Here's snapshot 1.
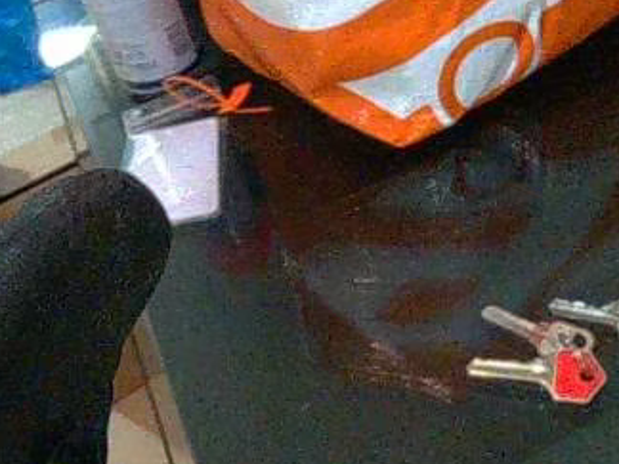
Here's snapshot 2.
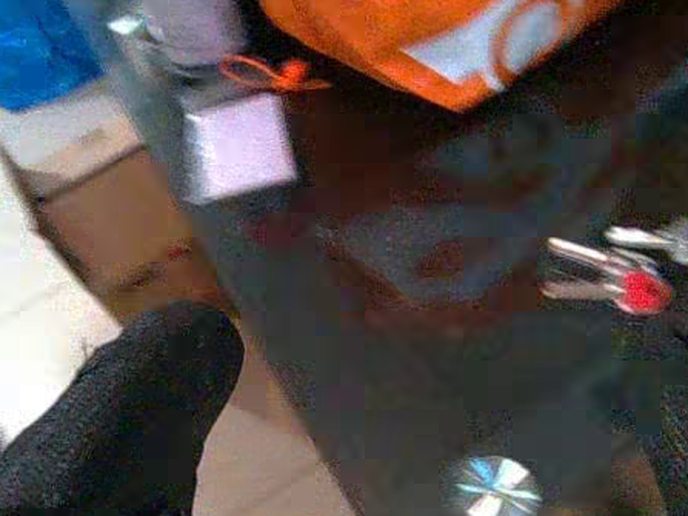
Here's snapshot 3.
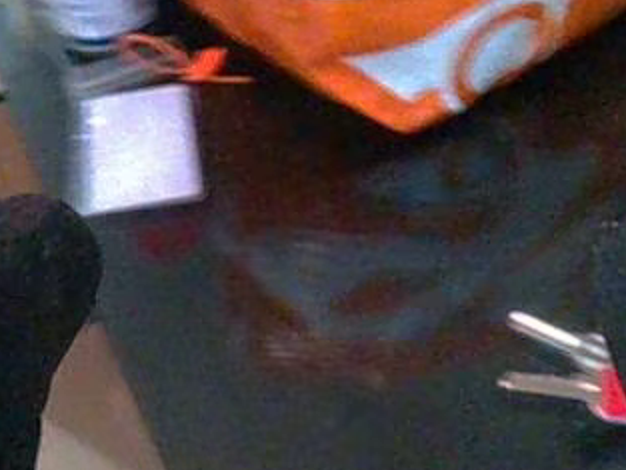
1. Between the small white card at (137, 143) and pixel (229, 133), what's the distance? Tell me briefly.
Estimated: 1.8in.
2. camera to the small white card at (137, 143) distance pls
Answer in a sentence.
I'd estimate 15.3in.
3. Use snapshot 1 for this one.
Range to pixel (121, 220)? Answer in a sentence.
That's 3.6in.
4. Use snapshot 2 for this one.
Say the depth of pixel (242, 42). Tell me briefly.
Around 16.8in.
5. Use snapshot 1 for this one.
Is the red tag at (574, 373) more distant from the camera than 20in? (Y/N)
N.
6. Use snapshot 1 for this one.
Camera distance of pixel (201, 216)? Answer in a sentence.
Pixel (201, 216) sits about 15.9in away.
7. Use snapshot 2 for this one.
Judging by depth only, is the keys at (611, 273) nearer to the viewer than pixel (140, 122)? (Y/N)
Y.
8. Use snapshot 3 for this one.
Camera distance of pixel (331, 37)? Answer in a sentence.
I'd say 13.5in.
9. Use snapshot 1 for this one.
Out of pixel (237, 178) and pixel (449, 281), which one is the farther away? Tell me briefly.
Looks like pixel (237, 178).
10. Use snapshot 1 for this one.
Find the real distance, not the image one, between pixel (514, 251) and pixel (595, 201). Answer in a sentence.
The distance is about 1.8in.
